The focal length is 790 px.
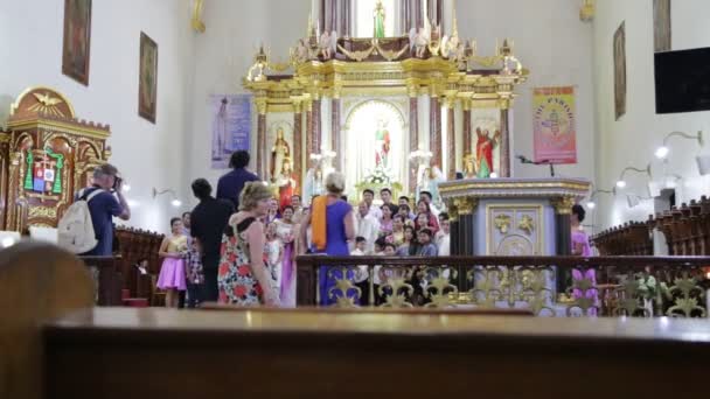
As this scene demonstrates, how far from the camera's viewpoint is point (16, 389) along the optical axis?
112 cm

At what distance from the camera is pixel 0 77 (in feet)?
37.6

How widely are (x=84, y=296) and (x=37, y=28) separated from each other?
1238cm

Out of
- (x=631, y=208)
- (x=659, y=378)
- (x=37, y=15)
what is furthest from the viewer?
(x=631, y=208)

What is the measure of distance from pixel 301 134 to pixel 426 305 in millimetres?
12626

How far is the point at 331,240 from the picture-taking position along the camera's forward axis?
6.51 metres

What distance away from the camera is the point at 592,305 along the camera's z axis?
5520mm

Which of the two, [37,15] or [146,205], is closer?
[37,15]

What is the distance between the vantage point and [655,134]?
13.5 m

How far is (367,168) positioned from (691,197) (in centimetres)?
777

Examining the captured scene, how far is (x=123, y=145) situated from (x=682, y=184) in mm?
10216

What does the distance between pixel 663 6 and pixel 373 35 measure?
7.33 metres

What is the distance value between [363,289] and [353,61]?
1101 cm

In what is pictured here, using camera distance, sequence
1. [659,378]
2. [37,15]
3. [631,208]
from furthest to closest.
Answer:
[631,208], [37,15], [659,378]

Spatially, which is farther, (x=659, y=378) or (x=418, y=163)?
(x=418, y=163)

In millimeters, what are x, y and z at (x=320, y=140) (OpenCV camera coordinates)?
(-769, -1317, 17594)

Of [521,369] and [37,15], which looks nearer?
[521,369]

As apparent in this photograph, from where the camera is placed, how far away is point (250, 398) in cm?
122

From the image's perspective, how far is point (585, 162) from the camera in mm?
18562

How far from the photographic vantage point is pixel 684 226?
10836 millimetres

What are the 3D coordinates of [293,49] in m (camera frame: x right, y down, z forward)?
(-1.44, -3.53, 18.52)

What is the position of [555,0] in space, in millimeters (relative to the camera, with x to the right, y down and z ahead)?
(4878, -4850, 19188)

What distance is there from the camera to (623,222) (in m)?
16.0
